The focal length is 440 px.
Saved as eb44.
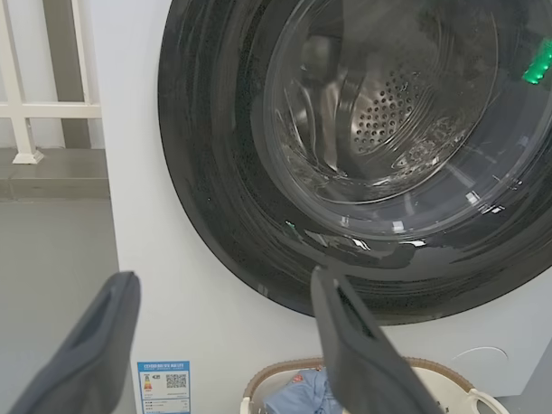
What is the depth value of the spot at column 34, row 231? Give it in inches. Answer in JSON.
{"value_in": 38}
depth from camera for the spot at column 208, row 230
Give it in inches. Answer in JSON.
{"value_in": 17}
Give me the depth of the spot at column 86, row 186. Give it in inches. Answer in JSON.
{"value_in": 42}
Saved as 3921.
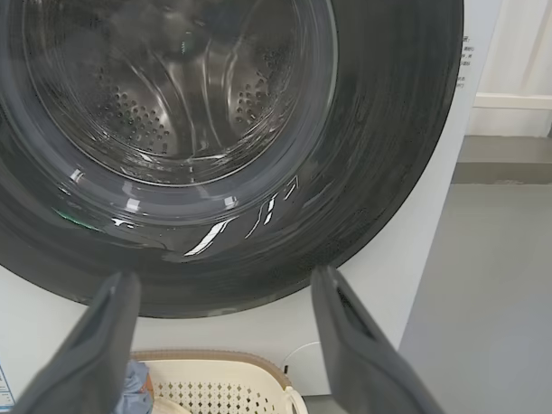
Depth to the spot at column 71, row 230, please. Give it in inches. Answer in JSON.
{"value_in": 16}
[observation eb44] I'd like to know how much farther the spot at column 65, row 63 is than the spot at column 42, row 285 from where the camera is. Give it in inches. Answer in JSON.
{"value_in": 9}
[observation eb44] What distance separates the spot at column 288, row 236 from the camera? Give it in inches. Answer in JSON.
{"value_in": 18}
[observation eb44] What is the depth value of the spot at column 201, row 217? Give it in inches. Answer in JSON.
{"value_in": 17}
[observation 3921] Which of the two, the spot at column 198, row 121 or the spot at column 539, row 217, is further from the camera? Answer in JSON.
{"value": "spot at column 539, row 217"}
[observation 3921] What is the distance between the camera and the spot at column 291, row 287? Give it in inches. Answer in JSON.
{"value_in": 18}
